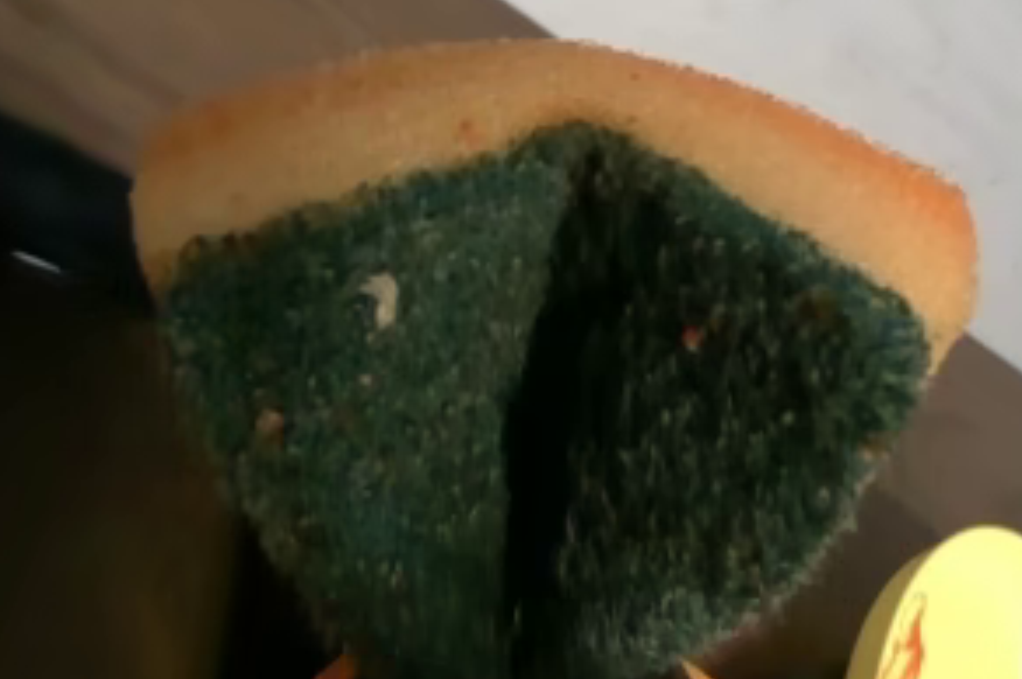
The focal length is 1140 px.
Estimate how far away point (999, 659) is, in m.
0.428
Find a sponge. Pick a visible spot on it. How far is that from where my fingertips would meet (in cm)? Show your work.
Where the fingertips would meet: at (505, 626), depth: about 9.5 cm
Sponge: at (565, 295), depth: about 6.6 cm
Ahead = object depth - fingertip depth = 6.6 - 9.5 = -2.9 cm
Right of the fingertips: about 0.4 cm
Down from the fingertips: about -3.0 cm
Straight-line distance = sqrt(ahead^2 + right^2 + down^2) = sqrt((-2.9)^2 + 0.4^2 + (-3.0)^2) = 4.2 cm
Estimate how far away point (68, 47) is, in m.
0.302
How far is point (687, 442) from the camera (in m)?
0.064
